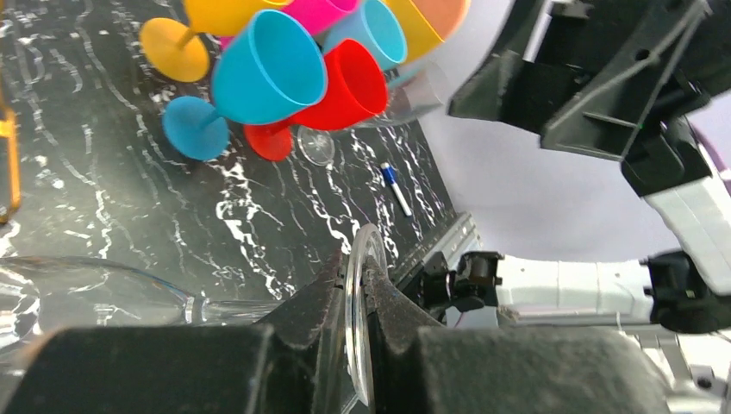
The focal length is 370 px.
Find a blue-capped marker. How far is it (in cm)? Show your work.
Position in the image: (389, 174)
Endpoints: (384, 163), (407, 216)
Span in pixels = √((407 - 384)² + (216 - 163)²) = 58 px
Real span ≈ 10.8 cm
Distance from the camera = focal length × real span / span in pixels = 370 × 10.8 / 58 = 68.9 cm
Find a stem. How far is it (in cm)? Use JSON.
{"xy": [189, 34], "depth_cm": 39.2}
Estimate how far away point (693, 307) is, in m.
0.440
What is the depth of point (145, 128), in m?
0.373
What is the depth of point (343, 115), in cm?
39.1
